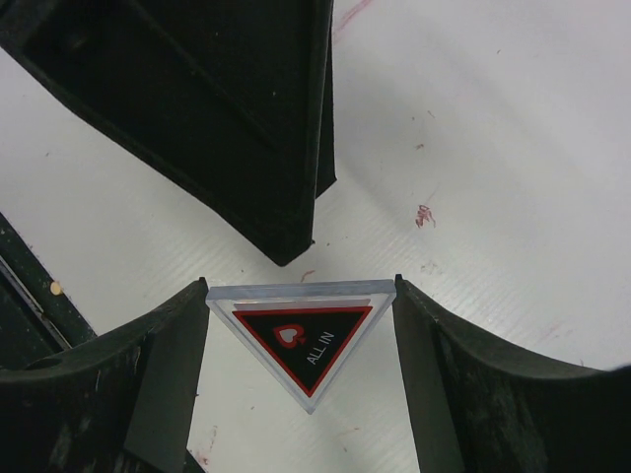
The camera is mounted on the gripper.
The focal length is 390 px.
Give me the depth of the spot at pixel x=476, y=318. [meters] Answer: 0.264 m
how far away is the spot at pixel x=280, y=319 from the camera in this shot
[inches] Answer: 5.7 in
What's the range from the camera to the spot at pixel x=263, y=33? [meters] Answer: 0.085 m
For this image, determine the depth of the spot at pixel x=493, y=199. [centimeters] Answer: 26.8 cm
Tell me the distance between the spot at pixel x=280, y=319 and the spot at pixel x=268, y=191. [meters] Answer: 0.059 m
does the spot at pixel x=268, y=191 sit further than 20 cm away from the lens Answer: no
